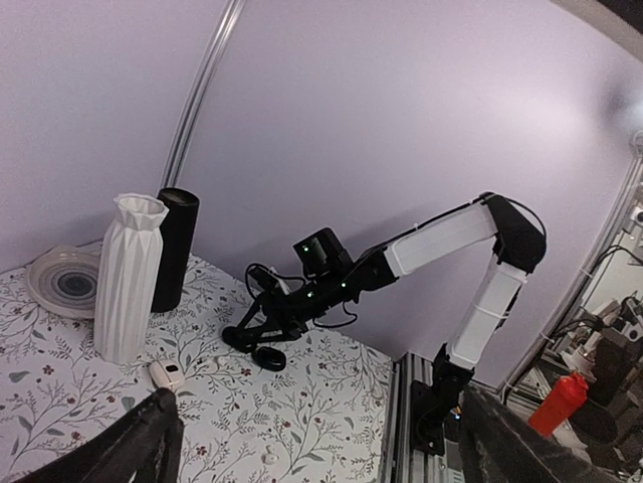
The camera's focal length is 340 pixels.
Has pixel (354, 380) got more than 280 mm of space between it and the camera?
yes

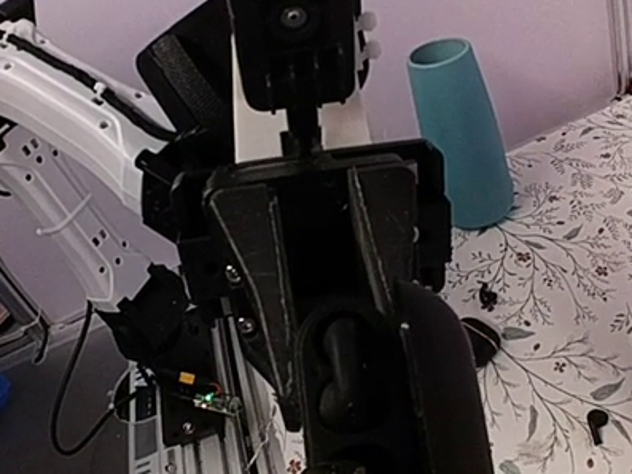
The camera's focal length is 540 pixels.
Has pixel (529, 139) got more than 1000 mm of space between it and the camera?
no

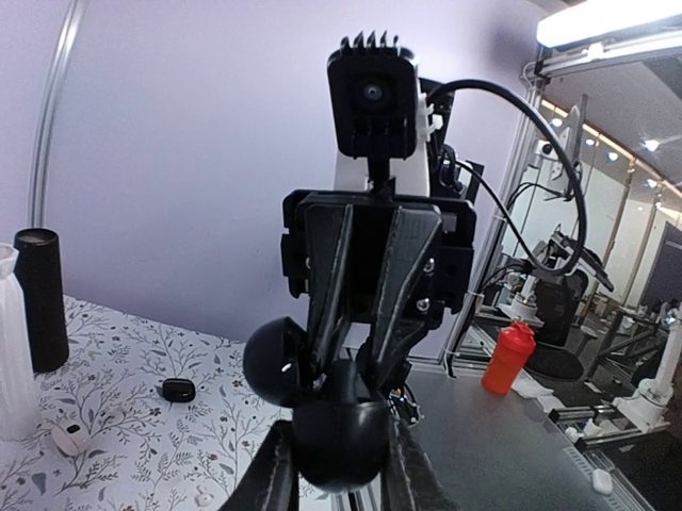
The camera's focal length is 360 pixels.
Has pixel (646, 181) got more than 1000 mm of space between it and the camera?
yes

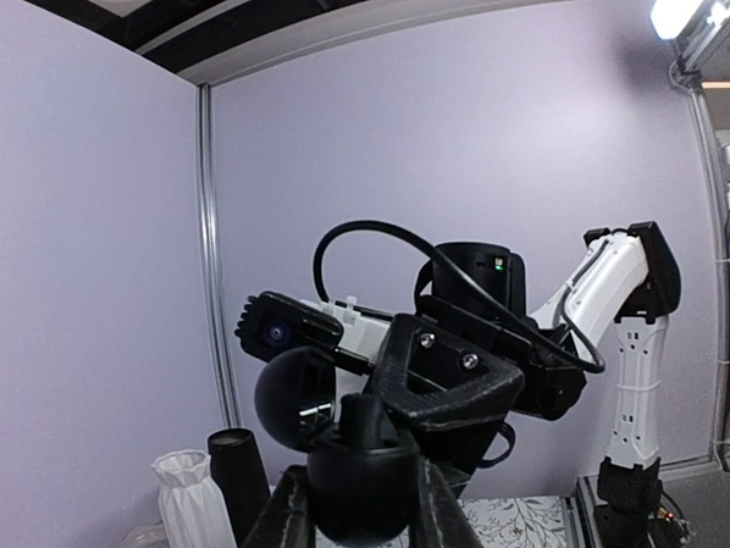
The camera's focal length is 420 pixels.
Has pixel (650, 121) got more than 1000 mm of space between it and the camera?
no

